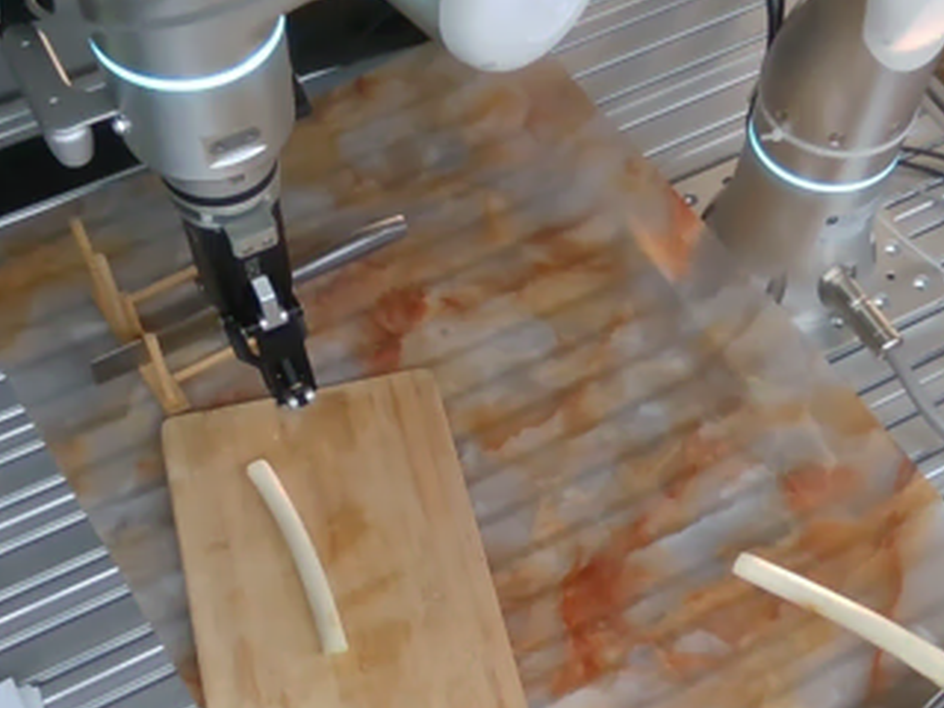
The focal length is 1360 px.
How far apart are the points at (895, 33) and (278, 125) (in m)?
0.456
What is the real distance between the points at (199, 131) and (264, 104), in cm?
3.7
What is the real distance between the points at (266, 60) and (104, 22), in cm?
9.2
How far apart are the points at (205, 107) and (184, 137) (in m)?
0.024
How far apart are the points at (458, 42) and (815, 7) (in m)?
0.436
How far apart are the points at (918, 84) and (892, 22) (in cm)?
9.7
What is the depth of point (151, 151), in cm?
73.4
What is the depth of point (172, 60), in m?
0.666
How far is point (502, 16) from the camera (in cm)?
62.7
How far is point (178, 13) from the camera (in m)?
0.641
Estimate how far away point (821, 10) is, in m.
0.967
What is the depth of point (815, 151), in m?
1.057
